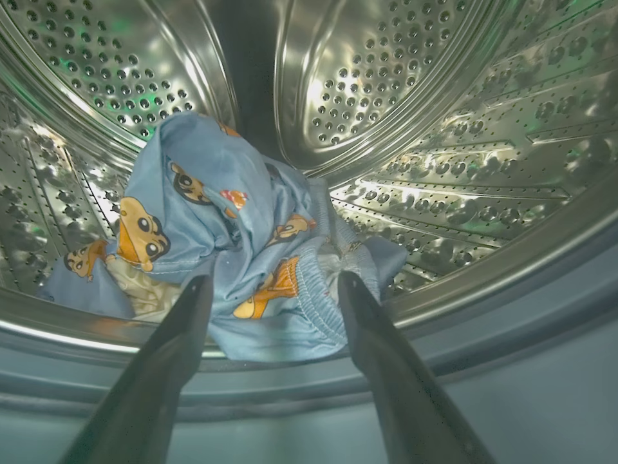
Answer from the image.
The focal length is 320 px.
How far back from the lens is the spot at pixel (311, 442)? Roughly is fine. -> 14 centimetres
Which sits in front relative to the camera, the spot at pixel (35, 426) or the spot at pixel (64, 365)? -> the spot at pixel (35, 426)
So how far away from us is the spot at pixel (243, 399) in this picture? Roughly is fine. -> 15 centimetres
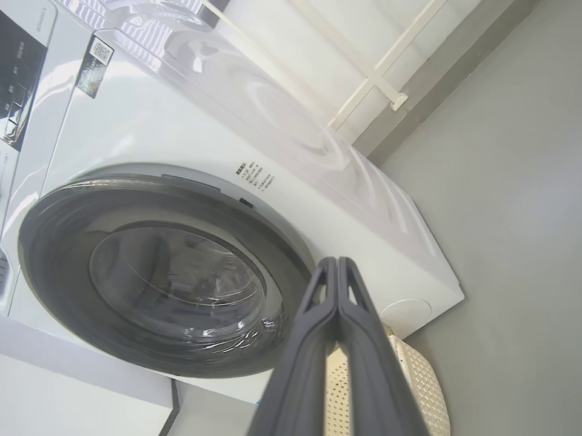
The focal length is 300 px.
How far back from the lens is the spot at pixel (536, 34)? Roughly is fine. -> 72 centimetres
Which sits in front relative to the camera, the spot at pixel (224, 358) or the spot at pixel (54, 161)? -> the spot at pixel (54, 161)
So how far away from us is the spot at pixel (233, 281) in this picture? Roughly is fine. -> 57 centimetres
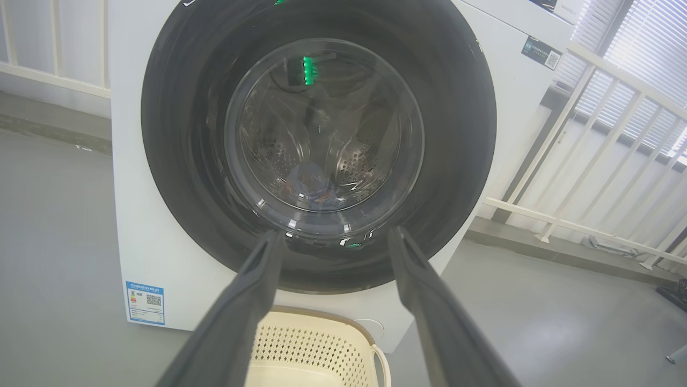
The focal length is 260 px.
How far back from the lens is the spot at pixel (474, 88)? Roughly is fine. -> 32 centimetres
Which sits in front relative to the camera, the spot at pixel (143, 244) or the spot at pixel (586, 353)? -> the spot at pixel (143, 244)
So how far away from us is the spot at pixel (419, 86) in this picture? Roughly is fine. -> 34 centimetres
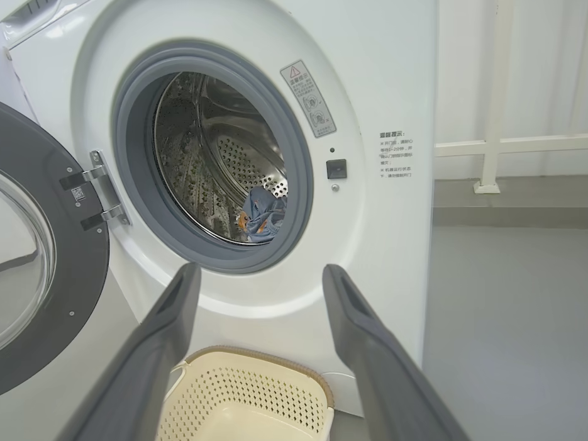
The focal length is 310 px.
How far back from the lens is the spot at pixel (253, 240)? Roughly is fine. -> 54 centimetres
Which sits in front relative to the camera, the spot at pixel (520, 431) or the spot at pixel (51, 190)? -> the spot at pixel (51, 190)
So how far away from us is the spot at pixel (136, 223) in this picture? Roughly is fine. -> 51 centimetres
